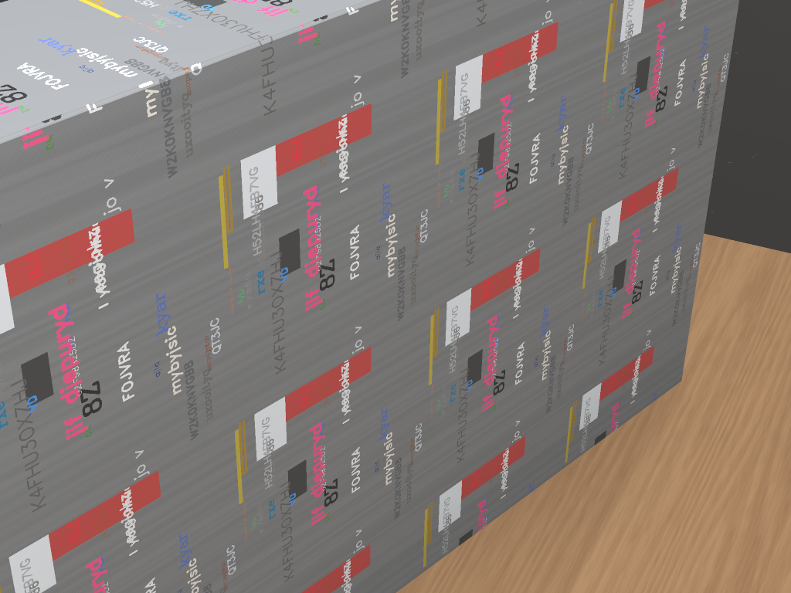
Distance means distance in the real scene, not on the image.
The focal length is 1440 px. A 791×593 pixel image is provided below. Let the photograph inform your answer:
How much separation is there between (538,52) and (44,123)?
149mm

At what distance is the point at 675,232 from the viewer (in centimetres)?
46.4

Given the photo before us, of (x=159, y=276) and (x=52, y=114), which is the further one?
(x=159, y=276)

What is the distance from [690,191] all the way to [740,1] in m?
0.38

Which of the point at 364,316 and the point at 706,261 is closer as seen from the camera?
the point at 364,316

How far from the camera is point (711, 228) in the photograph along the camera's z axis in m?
0.88

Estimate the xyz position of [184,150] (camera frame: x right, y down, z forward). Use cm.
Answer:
(-4.3, -3.0, 29.1)

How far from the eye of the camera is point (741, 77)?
0.82 metres

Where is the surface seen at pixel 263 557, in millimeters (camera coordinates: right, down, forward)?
(-34, 67, 367)

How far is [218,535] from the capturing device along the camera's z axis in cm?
35.0

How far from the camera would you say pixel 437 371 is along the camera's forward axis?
0.39 m

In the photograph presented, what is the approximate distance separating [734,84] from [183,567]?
0.57 m

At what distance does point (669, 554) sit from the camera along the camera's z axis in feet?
1.44

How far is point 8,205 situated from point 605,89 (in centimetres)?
19.1

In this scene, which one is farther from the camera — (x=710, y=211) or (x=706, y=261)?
(x=710, y=211)

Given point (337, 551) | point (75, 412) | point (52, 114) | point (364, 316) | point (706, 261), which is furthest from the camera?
point (706, 261)

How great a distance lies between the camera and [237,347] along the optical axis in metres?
0.33

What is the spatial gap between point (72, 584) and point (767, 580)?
0.710 feet

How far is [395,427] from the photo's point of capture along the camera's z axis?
0.39 m

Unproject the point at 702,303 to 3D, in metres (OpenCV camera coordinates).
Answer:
(0.119, 0.003, 0.556)

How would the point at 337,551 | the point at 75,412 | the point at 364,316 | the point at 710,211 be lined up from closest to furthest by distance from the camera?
1. the point at 75,412
2. the point at 364,316
3. the point at 337,551
4. the point at 710,211

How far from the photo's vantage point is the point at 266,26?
0.30m

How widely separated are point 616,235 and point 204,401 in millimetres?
162
